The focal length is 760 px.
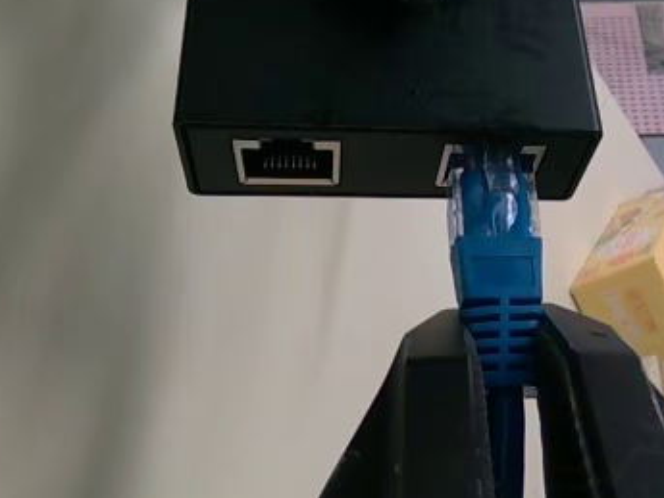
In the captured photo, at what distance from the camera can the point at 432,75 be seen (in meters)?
0.115

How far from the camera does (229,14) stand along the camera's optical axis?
0.394ft

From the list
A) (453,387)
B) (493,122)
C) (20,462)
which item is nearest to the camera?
(453,387)

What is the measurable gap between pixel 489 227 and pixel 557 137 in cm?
2.1

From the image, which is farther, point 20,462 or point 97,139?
point 97,139

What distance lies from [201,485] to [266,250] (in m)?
0.087

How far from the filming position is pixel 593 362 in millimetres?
75

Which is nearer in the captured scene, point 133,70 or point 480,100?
point 480,100

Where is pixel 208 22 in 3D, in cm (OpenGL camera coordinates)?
(-1.8, 3.5, -12.0)

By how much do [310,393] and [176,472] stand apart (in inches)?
2.57

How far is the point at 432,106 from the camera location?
113 mm

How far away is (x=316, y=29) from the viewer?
0.389 feet

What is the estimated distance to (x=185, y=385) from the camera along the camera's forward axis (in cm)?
22.2

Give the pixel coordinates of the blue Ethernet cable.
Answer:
(495,283)

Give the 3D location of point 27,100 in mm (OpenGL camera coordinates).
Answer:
(-82, 40, -216)

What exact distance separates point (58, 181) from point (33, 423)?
2.60 inches

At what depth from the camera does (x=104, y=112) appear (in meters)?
0.236

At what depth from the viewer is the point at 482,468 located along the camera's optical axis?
63 mm
